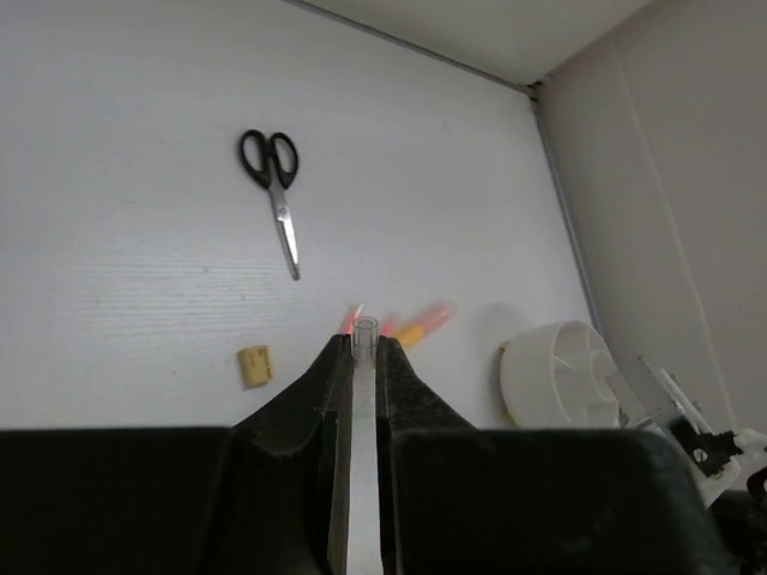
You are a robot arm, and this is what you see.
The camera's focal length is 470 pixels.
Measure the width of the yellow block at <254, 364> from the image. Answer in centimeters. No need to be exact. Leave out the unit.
3
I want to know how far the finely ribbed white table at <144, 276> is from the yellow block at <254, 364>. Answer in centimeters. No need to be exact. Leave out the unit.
12
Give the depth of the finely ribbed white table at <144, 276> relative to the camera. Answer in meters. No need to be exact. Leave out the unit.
0.38
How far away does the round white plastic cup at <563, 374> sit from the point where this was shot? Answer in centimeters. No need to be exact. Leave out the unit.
56
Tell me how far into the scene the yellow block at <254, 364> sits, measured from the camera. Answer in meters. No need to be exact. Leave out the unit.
0.41
